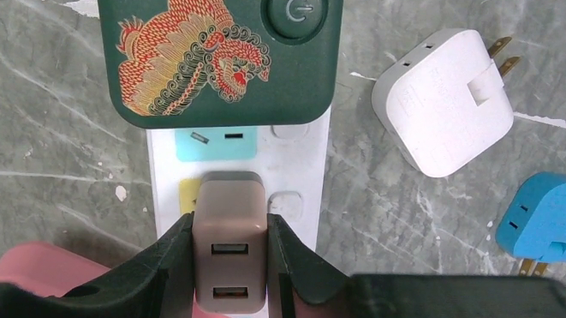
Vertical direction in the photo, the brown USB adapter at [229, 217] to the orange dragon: up.
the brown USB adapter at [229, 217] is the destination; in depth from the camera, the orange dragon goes farther
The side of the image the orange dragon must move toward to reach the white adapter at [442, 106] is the right.
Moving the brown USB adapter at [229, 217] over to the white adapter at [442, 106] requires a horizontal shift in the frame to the right.
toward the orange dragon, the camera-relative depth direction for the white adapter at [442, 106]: closer
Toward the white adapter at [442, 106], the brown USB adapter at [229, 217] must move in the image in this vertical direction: up.
